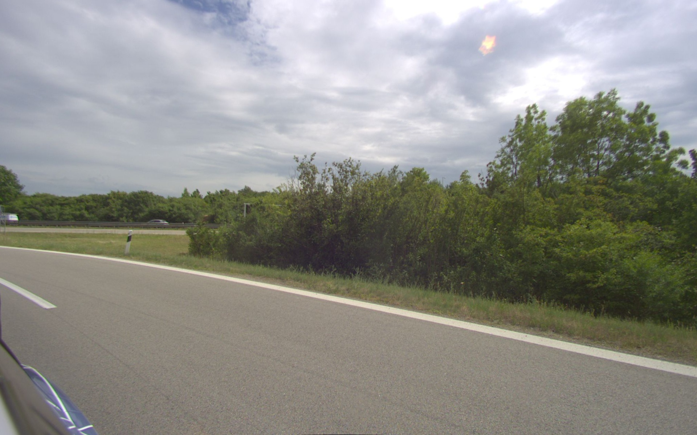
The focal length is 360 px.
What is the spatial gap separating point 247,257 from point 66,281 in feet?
30.8

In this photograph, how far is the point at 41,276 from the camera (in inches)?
389

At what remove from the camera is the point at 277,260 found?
1628cm

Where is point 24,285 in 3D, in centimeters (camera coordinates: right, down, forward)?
(-749, 159, 852)

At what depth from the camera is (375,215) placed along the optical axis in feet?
47.9

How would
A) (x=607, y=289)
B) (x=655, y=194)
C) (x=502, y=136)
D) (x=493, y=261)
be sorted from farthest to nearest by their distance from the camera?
(x=502, y=136) > (x=655, y=194) > (x=493, y=261) > (x=607, y=289)

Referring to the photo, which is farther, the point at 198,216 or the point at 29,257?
the point at 198,216

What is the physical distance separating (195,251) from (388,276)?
16602 mm

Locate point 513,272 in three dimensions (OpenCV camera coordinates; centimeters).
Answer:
(475, 152, 1009)

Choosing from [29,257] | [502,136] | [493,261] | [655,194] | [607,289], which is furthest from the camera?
[502,136]

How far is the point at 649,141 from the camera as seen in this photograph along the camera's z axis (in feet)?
46.1

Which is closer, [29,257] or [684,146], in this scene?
[684,146]

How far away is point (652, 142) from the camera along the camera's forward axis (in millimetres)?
13616

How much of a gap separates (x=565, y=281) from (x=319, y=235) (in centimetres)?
839

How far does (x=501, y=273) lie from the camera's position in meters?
10.5

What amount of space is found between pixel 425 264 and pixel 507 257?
9.37 feet

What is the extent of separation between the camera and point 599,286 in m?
8.42

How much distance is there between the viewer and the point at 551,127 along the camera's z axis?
16.1m

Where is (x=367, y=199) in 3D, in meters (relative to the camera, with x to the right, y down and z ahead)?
(0.89, -0.57, 13.13)

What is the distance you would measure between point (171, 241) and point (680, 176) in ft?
116

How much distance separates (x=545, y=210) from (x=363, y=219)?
6.07 m

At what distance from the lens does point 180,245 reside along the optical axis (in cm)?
3180

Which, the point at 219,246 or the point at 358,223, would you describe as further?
the point at 219,246
